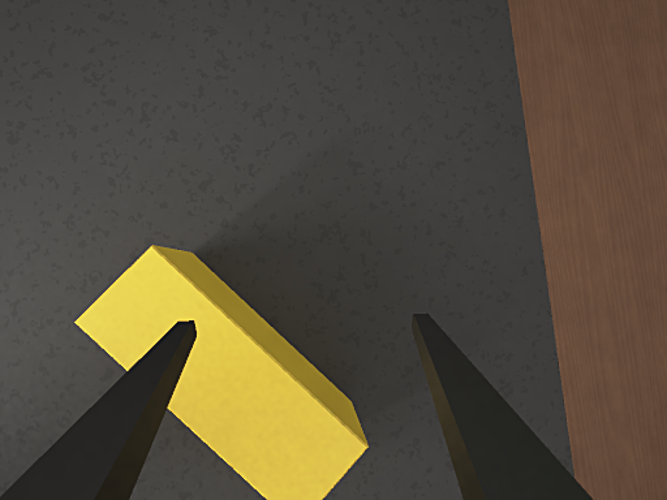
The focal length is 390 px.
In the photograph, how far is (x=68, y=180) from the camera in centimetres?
27.4

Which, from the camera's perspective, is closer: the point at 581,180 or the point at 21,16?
the point at 21,16

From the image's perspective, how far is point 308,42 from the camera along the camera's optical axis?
0.964 ft

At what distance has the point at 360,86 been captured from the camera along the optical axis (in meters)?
0.295

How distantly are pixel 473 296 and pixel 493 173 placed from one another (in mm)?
95

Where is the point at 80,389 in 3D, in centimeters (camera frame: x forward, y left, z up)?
(26.6, 17.3, -9.6)

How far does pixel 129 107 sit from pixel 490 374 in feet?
1.076

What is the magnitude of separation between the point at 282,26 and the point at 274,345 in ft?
0.765

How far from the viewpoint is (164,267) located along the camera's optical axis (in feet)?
0.664

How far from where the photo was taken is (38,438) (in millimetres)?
262

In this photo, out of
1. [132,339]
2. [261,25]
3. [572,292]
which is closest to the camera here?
[132,339]

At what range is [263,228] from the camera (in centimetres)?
28.3

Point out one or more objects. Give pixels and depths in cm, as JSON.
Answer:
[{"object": "block", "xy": [232, 376], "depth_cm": 20.2}]

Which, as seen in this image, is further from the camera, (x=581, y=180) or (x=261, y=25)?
(x=581, y=180)

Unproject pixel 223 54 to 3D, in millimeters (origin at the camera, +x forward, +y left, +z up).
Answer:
(288, 81, 145)

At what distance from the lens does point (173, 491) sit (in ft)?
0.876

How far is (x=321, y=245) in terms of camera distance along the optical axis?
0.936ft

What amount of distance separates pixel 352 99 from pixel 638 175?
102.9 centimetres
